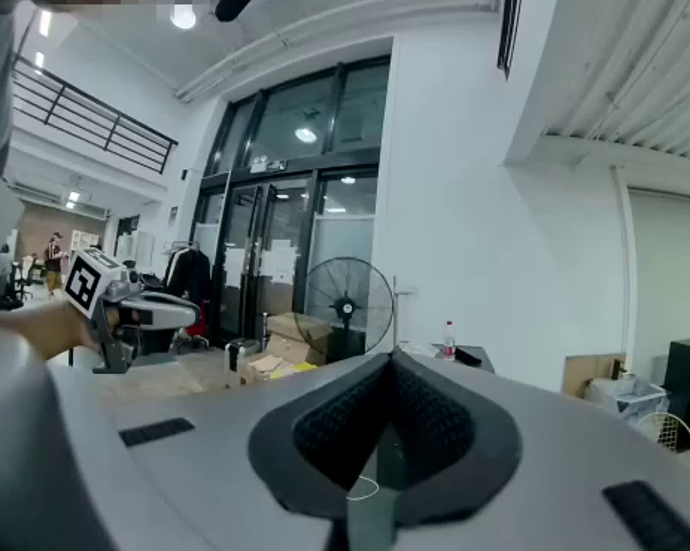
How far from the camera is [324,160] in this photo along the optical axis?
8.323 feet

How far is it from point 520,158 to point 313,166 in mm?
2255

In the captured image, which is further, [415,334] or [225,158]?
[225,158]

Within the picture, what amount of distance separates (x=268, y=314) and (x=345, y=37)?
395.4 centimetres

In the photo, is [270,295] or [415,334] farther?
[270,295]

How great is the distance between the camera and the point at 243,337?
305.2 cm

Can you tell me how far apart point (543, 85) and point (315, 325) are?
2.429m

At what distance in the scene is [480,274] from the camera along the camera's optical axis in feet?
5.169

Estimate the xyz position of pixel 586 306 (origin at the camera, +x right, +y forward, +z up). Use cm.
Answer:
(186.1, 117.1, -31.7)

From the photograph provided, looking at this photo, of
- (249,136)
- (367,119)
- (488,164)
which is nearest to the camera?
(488,164)

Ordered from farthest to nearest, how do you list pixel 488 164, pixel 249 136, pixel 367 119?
pixel 249 136, pixel 367 119, pixel 488 164

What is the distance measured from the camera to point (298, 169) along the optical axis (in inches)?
106.14

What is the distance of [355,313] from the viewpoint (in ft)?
6.210

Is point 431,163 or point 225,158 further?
point 225,158

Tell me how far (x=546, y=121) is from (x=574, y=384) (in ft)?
6.712

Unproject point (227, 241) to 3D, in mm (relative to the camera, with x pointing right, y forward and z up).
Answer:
(-1823, 3396, 475)

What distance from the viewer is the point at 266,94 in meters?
3.398

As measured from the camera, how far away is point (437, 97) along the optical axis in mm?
1713

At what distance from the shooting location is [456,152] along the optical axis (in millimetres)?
1647

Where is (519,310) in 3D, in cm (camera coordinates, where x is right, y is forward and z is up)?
(132.9, 143.5, -31.4)

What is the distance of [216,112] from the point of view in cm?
361.2

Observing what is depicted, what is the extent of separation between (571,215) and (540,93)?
1085 mm

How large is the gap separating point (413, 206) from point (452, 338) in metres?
1.175
